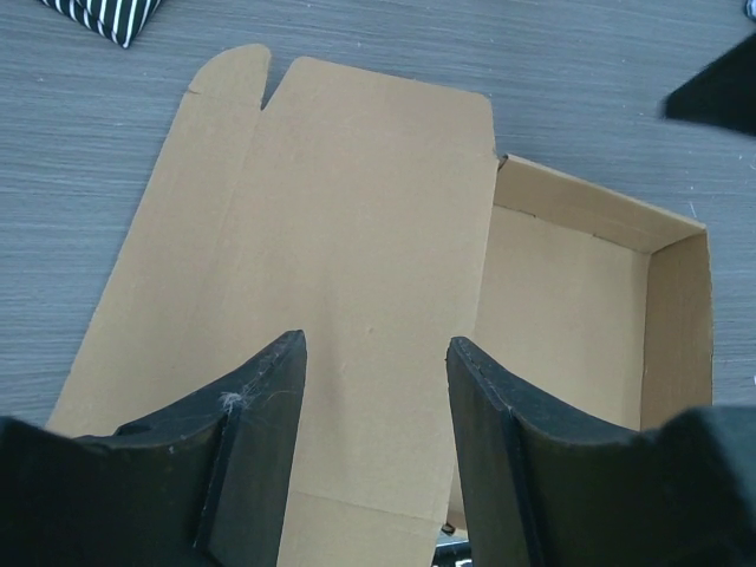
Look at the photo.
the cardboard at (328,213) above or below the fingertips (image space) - above
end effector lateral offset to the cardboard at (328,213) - 3 cm left
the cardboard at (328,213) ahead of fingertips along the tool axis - 16 cm
